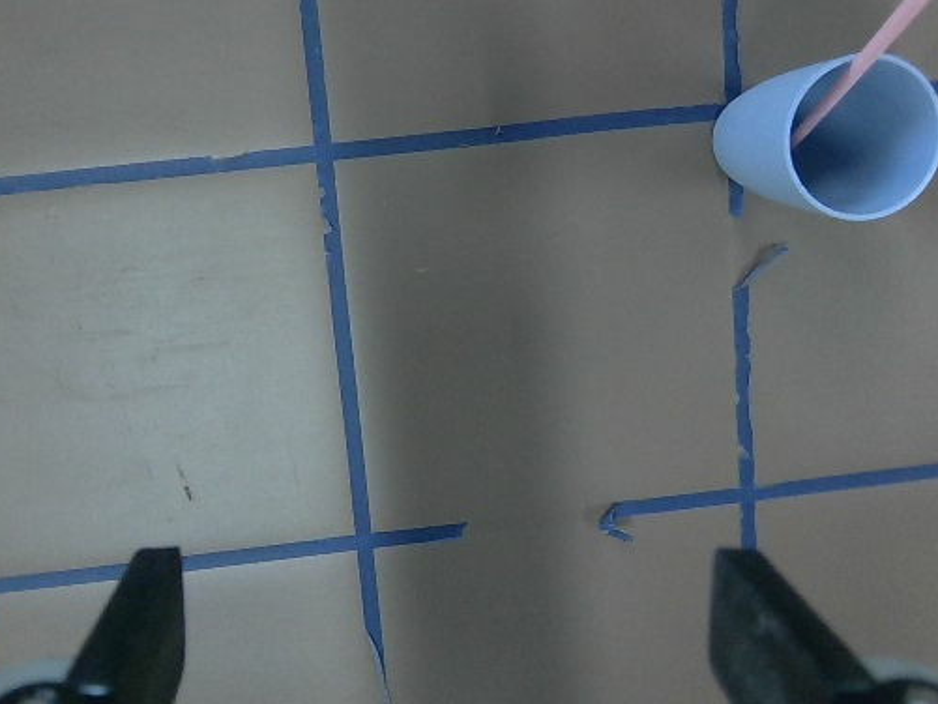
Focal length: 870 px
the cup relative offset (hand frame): right by 9.6 inches, up by 2.9 inches, forward by 12.1 inches
